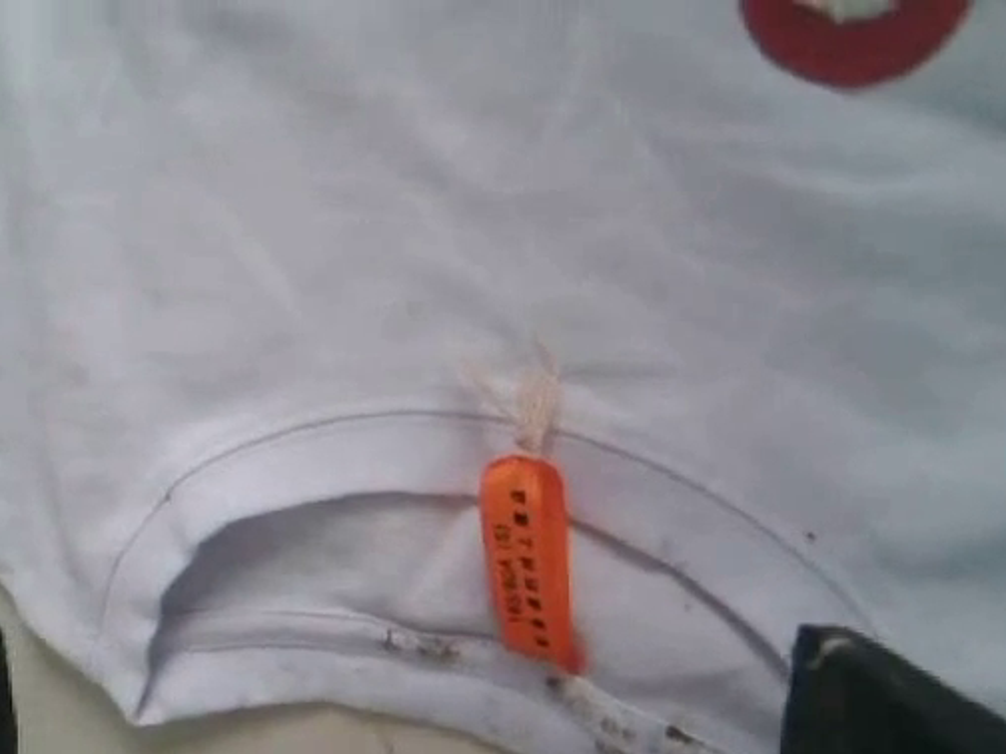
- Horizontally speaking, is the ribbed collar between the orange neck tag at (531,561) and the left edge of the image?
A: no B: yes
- B
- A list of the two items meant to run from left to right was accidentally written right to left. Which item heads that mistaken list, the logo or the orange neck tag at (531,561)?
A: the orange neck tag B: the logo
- B
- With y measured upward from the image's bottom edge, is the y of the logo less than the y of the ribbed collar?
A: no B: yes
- A
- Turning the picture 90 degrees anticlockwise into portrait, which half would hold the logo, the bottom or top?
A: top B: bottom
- A
